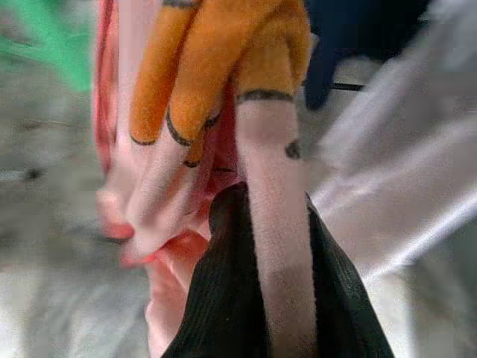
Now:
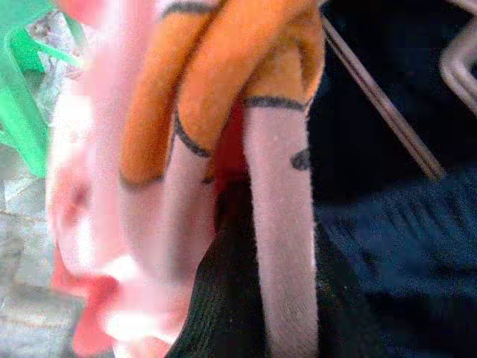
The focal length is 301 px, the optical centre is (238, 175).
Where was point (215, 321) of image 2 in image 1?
on the gripper
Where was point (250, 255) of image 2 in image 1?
on the gripper
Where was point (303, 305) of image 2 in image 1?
moved
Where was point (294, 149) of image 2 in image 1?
moved
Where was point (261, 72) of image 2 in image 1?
moved
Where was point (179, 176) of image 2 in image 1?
moved
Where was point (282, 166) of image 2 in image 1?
moved
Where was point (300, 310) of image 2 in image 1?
moved
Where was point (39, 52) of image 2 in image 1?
out of view
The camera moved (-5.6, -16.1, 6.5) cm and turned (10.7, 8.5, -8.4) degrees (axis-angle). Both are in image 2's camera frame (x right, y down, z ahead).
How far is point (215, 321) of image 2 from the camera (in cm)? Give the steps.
Match in image 1: it moves with the camera, so can't triangulate
Depth by eye: about 5.3 cm
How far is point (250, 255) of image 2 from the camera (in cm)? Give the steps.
Match in image 1: it moves with the camera, so can't triangulate
Depth by eye: about 6.5 cm
